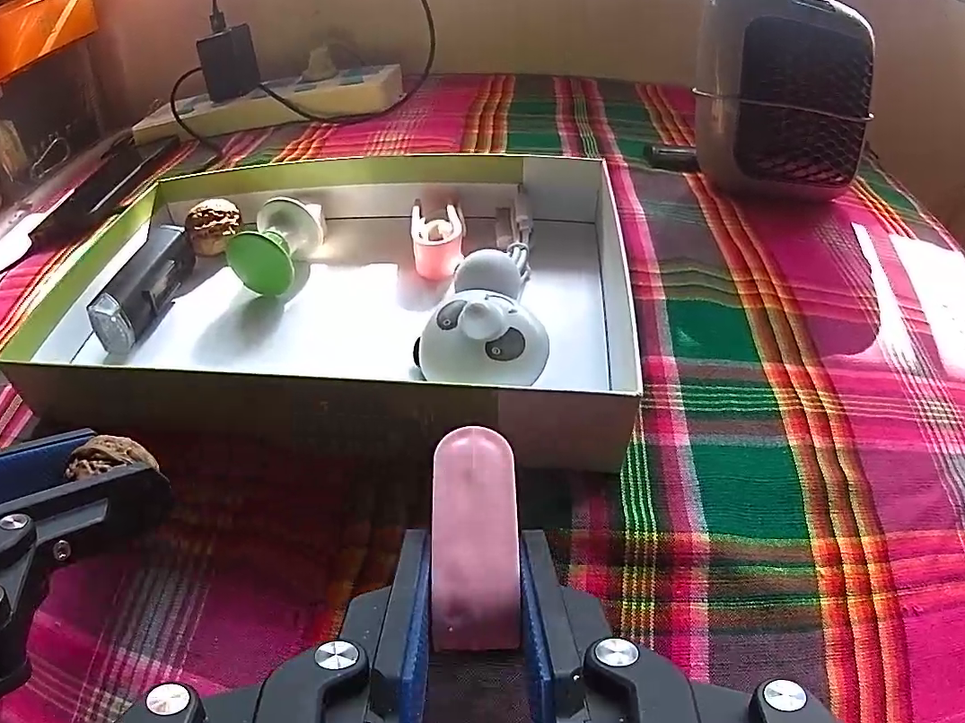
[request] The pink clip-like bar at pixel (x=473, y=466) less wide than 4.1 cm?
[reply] Yes
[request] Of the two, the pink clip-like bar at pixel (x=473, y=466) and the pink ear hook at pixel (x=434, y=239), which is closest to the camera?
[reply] The pink clip-like bar
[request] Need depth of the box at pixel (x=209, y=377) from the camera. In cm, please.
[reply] 15.1 cm
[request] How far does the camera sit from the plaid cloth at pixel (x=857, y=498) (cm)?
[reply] 14.9 cm
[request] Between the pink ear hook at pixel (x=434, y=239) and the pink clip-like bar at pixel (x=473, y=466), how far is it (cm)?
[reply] 14.0 cm
